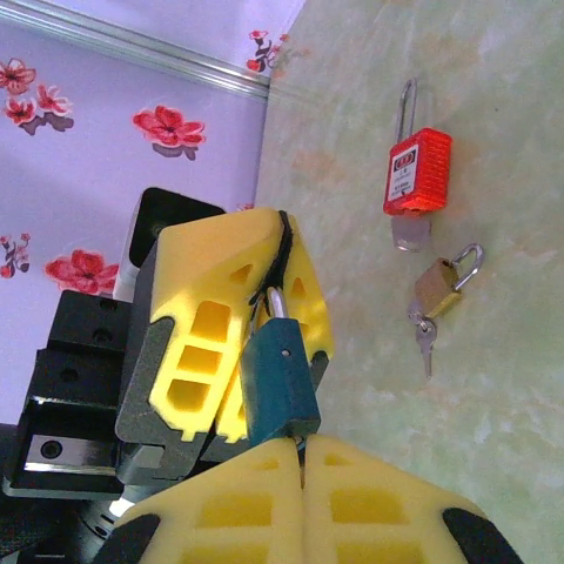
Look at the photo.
Q1. Would the red padlock at pixel (421, 158) be in the half of this photo touching the neighbouring image if the neighbour went on the left?
Options: yes | no
A1. no

Q2. Taking image rows numbered from the top, is the row of the brass padlock at pixel (438, 287) minus the row of the red padlock at pixel (421, 158) negative or positive?
Options: positive | negative
A2. positive

